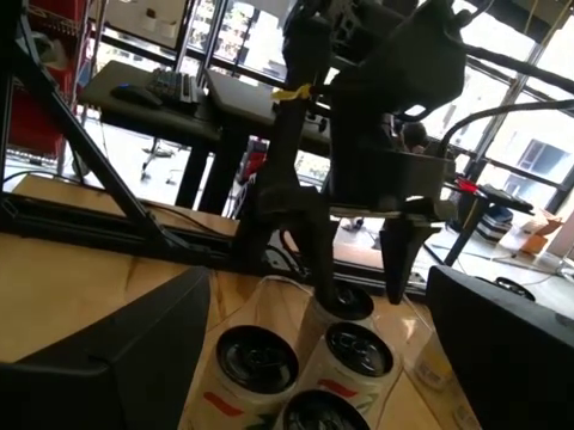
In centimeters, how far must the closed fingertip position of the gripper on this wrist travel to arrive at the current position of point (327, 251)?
20.8

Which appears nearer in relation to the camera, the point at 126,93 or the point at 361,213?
the point at 361,213

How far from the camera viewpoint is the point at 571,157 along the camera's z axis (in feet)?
14.234

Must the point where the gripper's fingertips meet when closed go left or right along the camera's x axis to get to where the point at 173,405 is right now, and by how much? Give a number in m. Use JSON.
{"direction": "left", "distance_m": 0.034}

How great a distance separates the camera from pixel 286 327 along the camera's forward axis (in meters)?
0.534

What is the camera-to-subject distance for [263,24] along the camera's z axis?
2821mm

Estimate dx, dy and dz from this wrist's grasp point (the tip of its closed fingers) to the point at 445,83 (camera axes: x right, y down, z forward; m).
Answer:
(0.100, -0.111, 0.161)

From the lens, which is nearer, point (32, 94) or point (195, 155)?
point (32, 94)

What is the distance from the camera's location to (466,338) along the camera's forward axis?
87 millimetres

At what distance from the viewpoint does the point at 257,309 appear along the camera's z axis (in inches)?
21.52

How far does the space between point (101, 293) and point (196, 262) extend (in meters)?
0.152

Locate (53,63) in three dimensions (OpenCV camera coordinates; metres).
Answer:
(-1.164, -0.753, 1.914)

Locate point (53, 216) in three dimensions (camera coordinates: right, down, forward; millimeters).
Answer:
(-331, 2, 546)

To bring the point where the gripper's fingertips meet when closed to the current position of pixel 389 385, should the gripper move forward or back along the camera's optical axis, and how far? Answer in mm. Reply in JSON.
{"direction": "forward", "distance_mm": 165}

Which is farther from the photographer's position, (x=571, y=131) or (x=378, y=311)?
(x=571, y=131)

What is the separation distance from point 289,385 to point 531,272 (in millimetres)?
4624

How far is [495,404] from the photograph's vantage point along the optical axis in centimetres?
7.8

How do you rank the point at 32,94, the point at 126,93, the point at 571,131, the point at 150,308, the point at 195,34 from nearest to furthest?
1. the point at 150,308
2. the point at 32,94
3. the point at 126,93
4. the point at 195,34
5. the point at 571,131

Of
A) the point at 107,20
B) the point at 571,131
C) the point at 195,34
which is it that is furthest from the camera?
the point at 571,131

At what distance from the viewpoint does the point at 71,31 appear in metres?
1.867

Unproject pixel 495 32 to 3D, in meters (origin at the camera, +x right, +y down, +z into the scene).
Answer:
(1.891, -1.654, 3.492)

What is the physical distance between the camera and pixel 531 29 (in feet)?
11.603

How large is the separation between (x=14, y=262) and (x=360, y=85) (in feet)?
1.445

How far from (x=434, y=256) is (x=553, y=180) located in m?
2.177

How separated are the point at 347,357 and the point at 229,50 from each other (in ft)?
9.687

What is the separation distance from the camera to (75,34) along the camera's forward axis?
73.95 inches

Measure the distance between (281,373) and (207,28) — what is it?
2.980 meters
